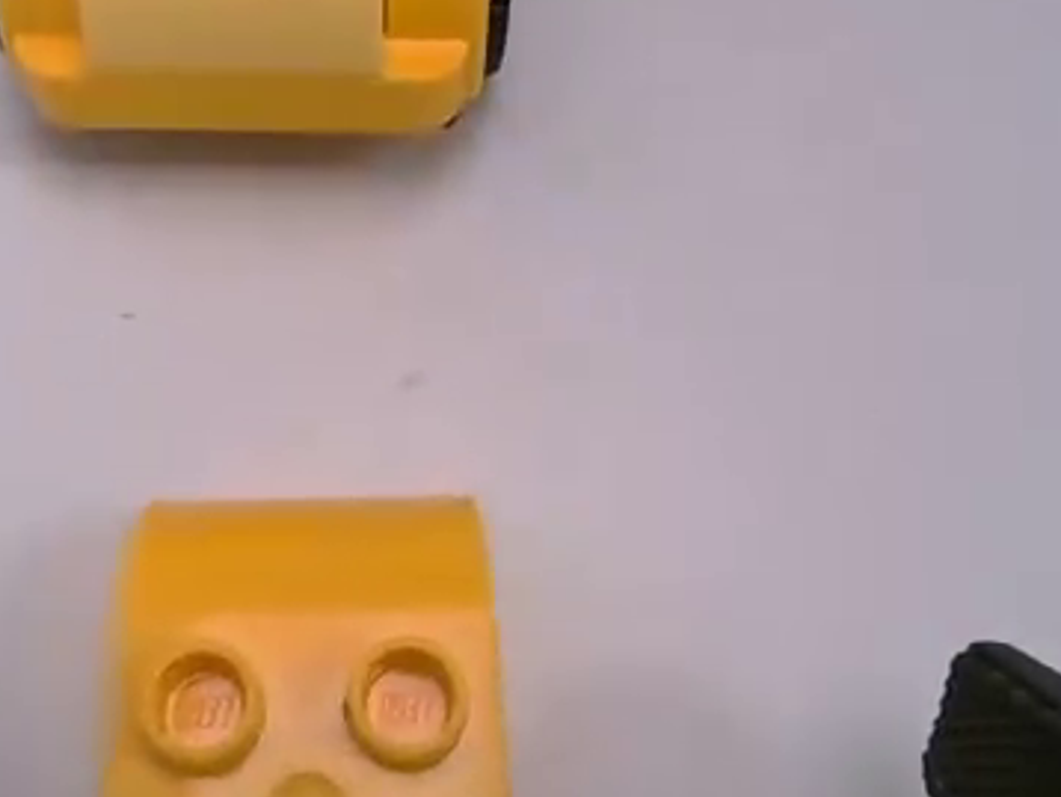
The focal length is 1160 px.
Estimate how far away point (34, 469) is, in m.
0.125
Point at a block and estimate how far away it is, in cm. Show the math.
Location: (309, 792)
Edges: (108, 748), (508, 748)
Apparent span = 508 - 108 = 400 px
Real span ~ 3.1 cm
Distance from the camera = focal length * real span / apparent span = 1160 * 3.1 / 400 = 9.0 cm
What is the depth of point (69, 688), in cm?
11.3
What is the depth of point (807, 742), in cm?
11.2
